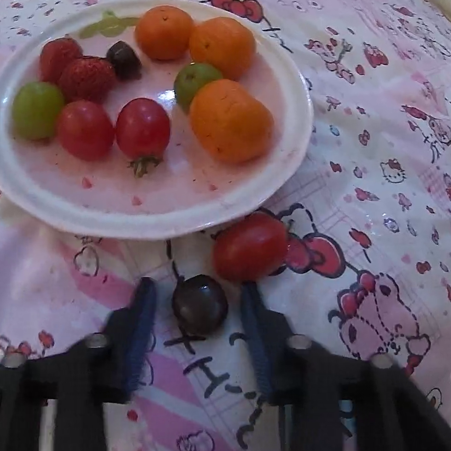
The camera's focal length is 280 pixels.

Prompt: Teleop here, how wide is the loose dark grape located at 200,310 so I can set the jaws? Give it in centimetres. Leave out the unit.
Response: 2.3

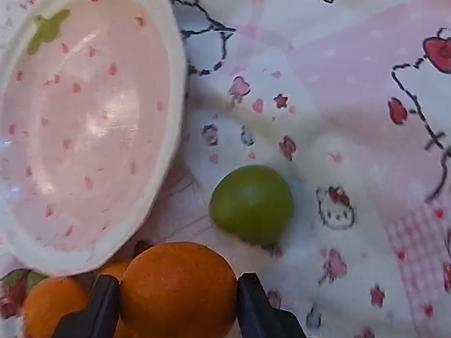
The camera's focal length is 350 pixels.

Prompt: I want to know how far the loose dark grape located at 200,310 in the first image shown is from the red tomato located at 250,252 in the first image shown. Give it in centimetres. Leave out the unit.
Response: 3.2

